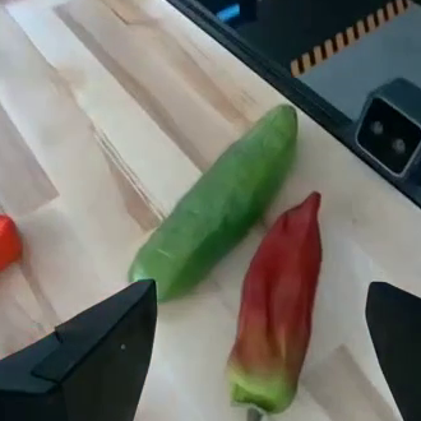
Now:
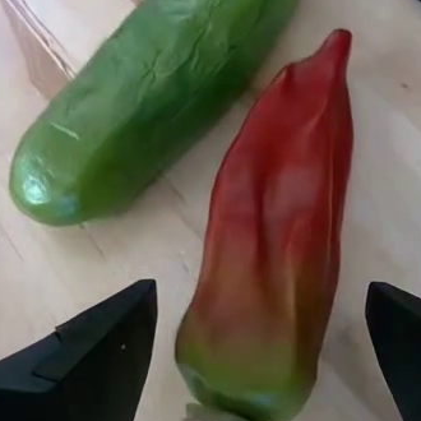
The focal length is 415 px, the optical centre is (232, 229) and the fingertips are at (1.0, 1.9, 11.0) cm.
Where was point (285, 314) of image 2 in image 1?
[280, 356]
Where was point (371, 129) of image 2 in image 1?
[333, 251]
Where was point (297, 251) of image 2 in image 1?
[287, 324]
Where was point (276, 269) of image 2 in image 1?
[276, 333]
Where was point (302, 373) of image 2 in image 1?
[290, 386]
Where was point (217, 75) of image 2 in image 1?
[243, 218]
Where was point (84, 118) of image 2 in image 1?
[173, 245]
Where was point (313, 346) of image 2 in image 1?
[295, 373]
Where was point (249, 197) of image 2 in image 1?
[262, 293]
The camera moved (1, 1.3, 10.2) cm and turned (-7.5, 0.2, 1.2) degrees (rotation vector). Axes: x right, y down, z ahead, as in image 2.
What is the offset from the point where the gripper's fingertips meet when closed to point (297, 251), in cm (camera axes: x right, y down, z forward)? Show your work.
Same point in image 1: (287, 324)
Lens distortion: small
Without the rotation = (287, 324) rotated by (7.5, -0.2, -1.2) degrees = (286, 267)
Disparity in y = 267 - 251 = 16 px
Pixels from centre = 267 - 229 = 38 px
Depth = (focal length * move down - pixels from centre * move ahead) / disparity = (415 * 1.3 - 38 * 10.2) / 16 = (539.5 - 387.6) / 16 = 151.9 / 16 = 9.5 cm
Right of the camera = (x - centre x) * depth / focal length = (297 - 232) * 9.5 / 415 = 1.5 cm
Down from the camera = (y - centre y) * depth / focal length = (251 - 229) * 9.5 / 415 = 0.5 cm
Offset = (right, down, depth) - fingertips = (1.5, 0.5, 9.5) - (1.0, 1.9, 11.0) = (0.5, -1.4, -1.5) cm
Would closing now pinch that exact spot? maybe
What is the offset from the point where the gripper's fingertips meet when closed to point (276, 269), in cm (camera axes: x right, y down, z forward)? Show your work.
Same point in image 1: (276, 333)
Lens distortion: small
Without the rotation = (276, 333) rotated by (7.5, -0.2, -1.2) degrees = (275, 276)
Disparity in y = 276 - 269 = 7 px, too small to triangulate
Estimated depth ~ 9.7 cm
Right of the camera = (x - centre x) * depth / focal length = (276 - 232) * 9.7 / 415 = 1.0 cm
Down from the camera = (y - centre y) * depth / focal length = (269 - 229) * 9.7 / 415 = 0.9 cm
Offset = (right, down, depth) - fingertips = (1.0, 0.9, 9.7) - (1.0, 1.9, 11.0) = (0.0, -1.0, -1.3) cm
Would closing now pinch that exact spot? maybe
